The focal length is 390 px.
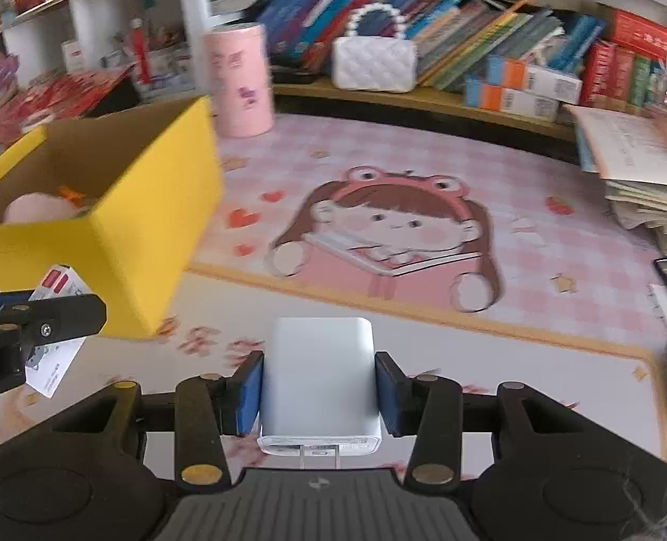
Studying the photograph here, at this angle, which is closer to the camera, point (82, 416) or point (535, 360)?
point (82, 416)

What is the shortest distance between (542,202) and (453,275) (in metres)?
0.187

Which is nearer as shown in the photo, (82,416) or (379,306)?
(82,416)

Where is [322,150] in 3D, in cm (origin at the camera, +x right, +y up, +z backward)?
(-1.4, 15.9, -50.4)

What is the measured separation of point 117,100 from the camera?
666 millimetres

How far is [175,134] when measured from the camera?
299 millimetres

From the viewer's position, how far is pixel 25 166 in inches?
13.67

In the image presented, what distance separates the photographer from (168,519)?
4.5cm

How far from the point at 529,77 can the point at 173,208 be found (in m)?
0.511

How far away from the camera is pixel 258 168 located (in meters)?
0.473

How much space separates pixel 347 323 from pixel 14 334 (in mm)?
116

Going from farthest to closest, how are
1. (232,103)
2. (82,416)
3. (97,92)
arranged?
(97,92), (232,103), (82,416)

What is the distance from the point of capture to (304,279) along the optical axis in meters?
0.329

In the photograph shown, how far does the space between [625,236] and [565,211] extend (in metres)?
0.084

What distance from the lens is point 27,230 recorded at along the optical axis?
0.669 ft

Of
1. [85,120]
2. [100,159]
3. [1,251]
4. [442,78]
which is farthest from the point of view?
[442,78]

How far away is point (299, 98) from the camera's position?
623mm

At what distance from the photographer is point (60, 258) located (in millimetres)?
220

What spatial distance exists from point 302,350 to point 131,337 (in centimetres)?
20.7

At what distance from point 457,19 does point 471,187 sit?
11.82 inches

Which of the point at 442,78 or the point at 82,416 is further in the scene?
the point at 442,78

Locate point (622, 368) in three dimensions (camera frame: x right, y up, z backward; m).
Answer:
(0.235, -0.080, -0.248)

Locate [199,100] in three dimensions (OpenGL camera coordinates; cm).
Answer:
(-12.8, 16.5, -34.0)
